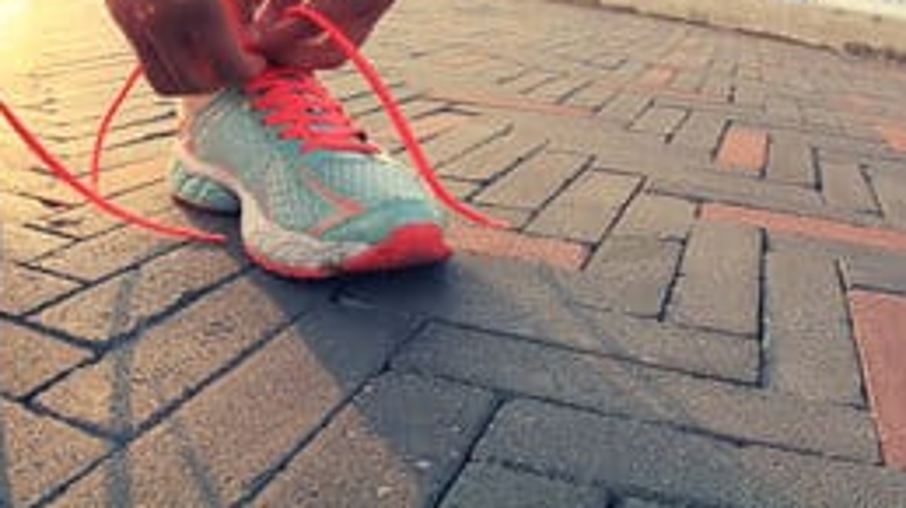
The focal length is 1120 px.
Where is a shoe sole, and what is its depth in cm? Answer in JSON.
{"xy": [302, 246], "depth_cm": 70.4}
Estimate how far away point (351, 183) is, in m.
0.72
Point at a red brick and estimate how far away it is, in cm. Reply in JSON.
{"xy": [830, 229], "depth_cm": 86.2}
